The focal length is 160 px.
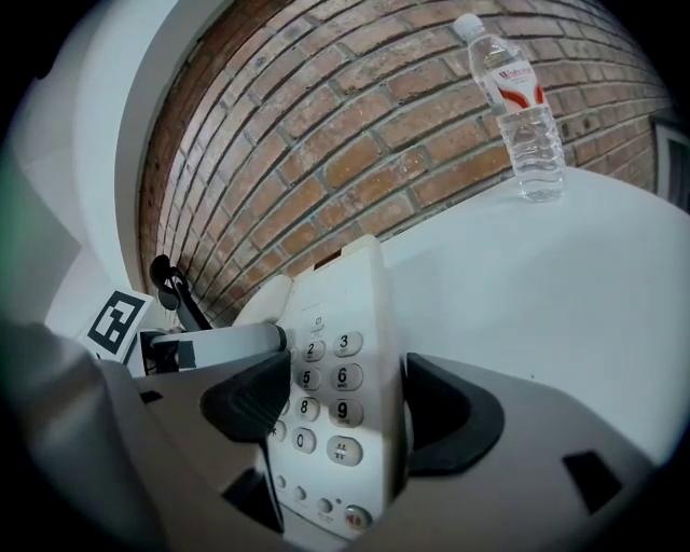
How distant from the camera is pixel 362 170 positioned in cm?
26.4

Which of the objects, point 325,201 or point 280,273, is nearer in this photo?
point 325,201

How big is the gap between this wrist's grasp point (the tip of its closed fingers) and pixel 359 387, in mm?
40

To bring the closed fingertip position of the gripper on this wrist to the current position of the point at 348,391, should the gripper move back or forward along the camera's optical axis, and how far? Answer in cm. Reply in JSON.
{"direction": "back", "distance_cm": 3.7}

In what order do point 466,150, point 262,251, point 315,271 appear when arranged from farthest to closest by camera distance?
point 262,251, point 466,150, point 315,271

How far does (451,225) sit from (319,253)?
277 mm

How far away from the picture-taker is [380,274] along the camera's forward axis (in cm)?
10.4

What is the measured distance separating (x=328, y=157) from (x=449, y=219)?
239 millimetres

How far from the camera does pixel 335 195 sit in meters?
0.298

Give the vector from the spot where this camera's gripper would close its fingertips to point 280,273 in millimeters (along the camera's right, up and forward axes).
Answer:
(-178, 57, 333)

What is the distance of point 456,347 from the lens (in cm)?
11.9

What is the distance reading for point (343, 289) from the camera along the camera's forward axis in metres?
0.109

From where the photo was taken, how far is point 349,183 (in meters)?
0.282

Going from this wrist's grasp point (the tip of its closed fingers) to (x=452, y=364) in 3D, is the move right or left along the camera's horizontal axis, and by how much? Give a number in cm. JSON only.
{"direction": "right", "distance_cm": 5.7}

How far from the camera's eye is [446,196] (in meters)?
0.259

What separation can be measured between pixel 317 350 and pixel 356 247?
0.078m

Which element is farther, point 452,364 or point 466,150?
point 466,150

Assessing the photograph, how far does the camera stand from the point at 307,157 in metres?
0.264

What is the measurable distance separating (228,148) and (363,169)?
313mm

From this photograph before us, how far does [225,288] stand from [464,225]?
0.731 meters

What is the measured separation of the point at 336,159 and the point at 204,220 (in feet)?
1.414

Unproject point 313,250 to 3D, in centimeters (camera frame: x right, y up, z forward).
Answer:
(-7.9, 5.7, 37.9)

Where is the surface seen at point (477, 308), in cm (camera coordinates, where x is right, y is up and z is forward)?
(12.6, -3.3, 13.1)

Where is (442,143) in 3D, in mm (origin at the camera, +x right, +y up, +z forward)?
(164, 224, 210)

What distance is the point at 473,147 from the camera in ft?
0.646

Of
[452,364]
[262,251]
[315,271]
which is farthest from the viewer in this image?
[262,251]
